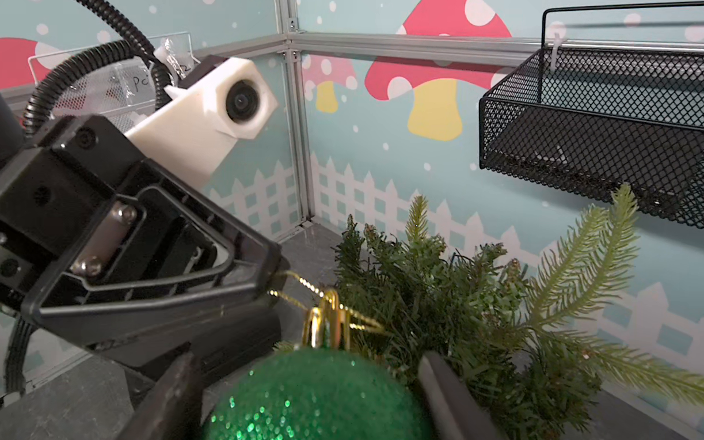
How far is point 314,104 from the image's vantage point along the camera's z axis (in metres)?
0.897

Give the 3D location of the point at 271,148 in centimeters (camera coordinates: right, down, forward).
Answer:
(-20.1, -16.6, 91.9)

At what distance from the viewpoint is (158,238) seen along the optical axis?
153 mm

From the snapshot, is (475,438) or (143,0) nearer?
(475,438)

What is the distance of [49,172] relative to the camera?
13.4cm

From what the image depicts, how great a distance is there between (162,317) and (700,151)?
38.2cm

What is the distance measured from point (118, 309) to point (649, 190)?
0.398 metres

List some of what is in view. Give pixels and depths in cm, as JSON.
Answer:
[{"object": "large glittery green bauble", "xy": [306, 434], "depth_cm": 7.5}]

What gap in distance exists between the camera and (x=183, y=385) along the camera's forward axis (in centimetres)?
7.9

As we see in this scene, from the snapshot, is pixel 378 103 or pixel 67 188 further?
pixel 378 103

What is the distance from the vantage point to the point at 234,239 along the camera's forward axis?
0.429ft

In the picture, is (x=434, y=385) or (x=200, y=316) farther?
(x=200, y=316)

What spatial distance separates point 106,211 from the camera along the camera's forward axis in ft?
0.470

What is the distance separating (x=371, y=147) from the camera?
81.8 cm

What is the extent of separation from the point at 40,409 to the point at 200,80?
2.142 feet

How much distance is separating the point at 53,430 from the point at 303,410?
687 mm

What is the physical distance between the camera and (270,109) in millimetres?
199

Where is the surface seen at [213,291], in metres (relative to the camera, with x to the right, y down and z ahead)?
(-0.043, 0.020, 0.119)
